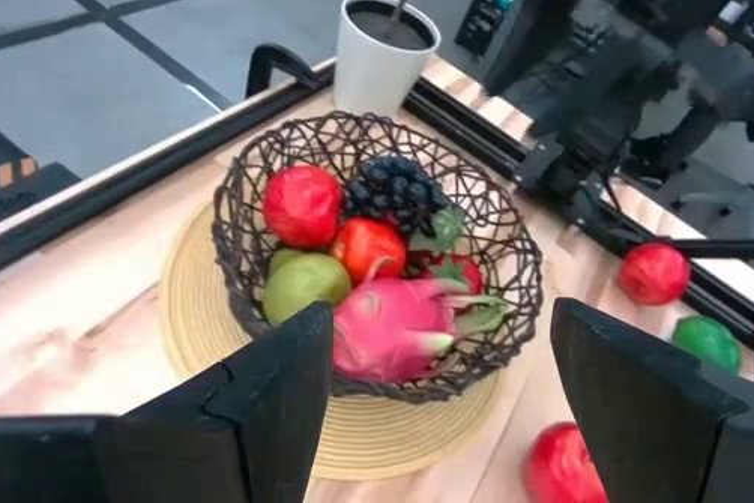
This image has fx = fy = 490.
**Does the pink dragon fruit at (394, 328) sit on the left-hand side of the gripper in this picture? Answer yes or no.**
yes

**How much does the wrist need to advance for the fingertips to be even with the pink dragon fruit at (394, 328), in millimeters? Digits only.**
238

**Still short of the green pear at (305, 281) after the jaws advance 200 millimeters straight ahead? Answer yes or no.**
yes

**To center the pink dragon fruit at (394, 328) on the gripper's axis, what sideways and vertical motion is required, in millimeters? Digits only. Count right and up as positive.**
[-14, -141]

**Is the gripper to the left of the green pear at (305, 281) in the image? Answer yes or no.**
no

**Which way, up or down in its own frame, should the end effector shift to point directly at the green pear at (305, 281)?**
down

